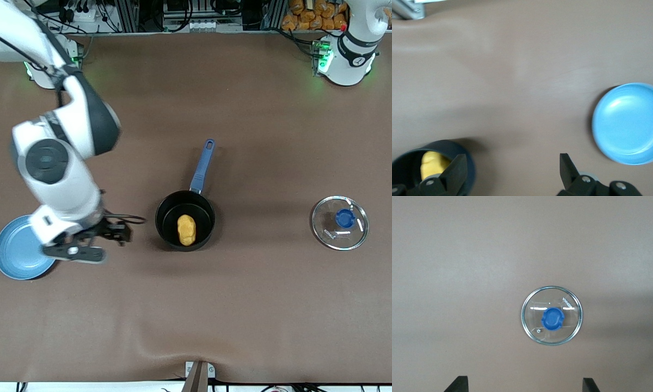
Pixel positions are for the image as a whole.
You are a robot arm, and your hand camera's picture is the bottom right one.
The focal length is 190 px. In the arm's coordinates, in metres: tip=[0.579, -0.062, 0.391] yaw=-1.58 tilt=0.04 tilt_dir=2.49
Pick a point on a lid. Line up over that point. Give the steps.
Lid: at (551, 315)
Going straight down, the gripper lands at: (537, 320)
Gap right in the image ~ 0.038 m
Gap up in the image ~ 0.020 m
Image right, in the arm's axes = (cos(yaw), sin(yaw)) = (cos(-1.58), sin(-1.58)) = (-0.009, -1.000)
Image up, in the arm's axes = (-sin(yaw), cos(yaw)) = (1.000, -0.009)
Move = gap right * image right + gap up * image up = 0.038 * (-0.009, -1.000) + 0.020 * (1.000, -0.009) = (0.020, -0.038) m
Goal = tip + move = (0.579, -0.062) + (0.020, -0.038) = (0.599, -0.100) m
Length of the move = sqrt(0.020**2 + (-0.038)**2) = 0.043 m
Lined up before the move (within 0.02 m)? 0.043 >= 0.02, so no
